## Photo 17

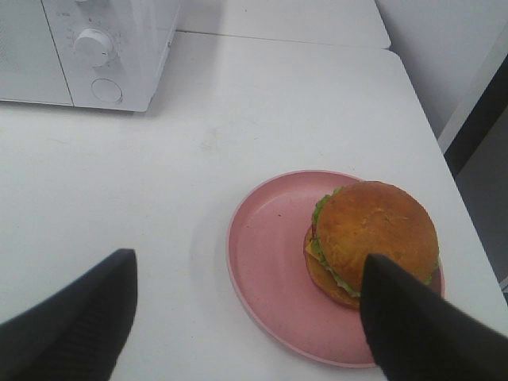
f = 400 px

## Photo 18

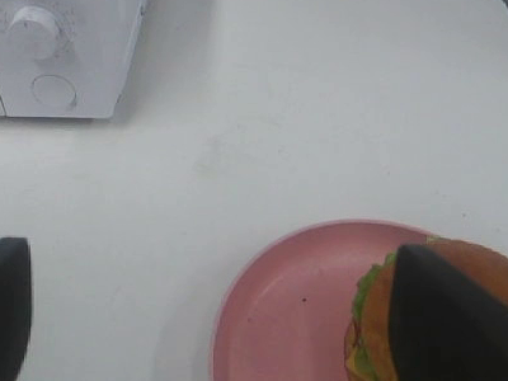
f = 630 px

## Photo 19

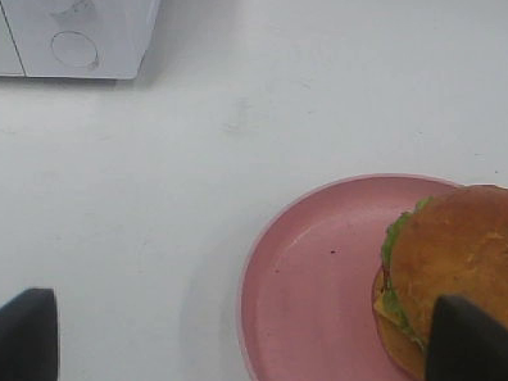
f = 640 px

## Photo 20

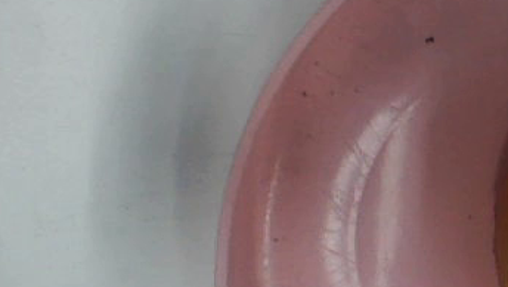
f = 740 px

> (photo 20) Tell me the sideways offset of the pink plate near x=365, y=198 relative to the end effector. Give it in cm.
right 4
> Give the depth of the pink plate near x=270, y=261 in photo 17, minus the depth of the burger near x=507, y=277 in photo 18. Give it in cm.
7
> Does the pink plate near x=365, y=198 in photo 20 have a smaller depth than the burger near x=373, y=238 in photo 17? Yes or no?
Yes.
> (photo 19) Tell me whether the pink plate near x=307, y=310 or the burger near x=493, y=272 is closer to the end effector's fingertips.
burger
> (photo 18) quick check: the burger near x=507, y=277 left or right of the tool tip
right
